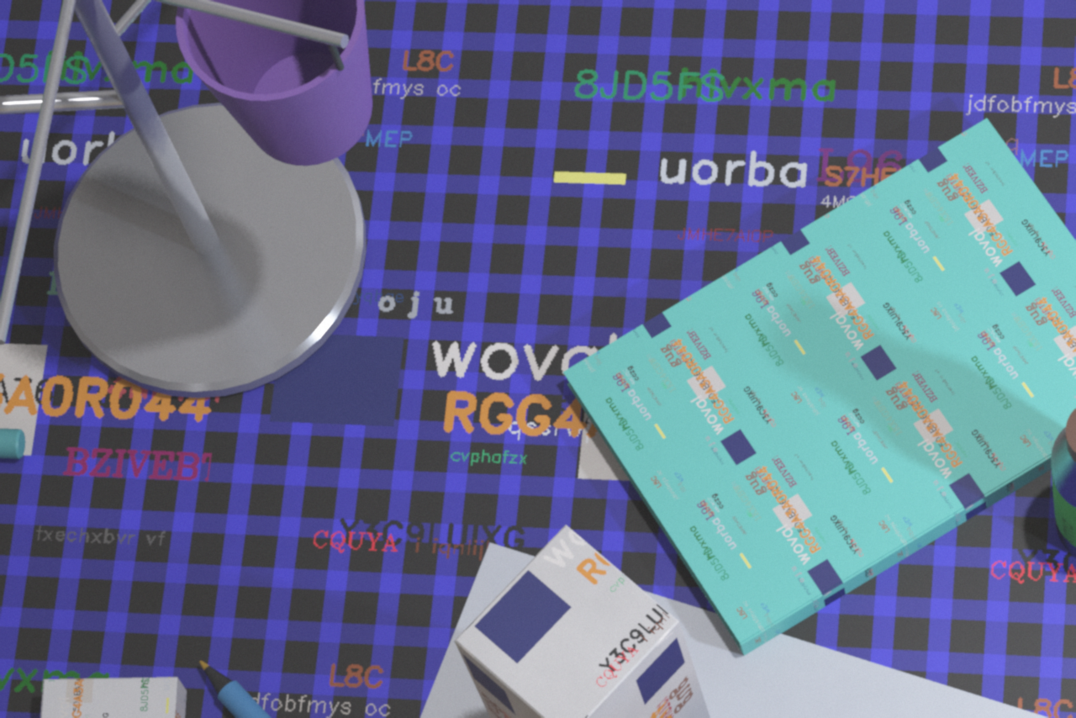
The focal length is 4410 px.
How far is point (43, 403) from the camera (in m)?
2.15
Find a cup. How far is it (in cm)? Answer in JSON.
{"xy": [283, 65], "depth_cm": 195.5}
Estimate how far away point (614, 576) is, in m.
1.86
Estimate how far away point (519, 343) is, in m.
2.13
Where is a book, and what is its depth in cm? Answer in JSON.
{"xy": [850, 386], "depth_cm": 207.9}
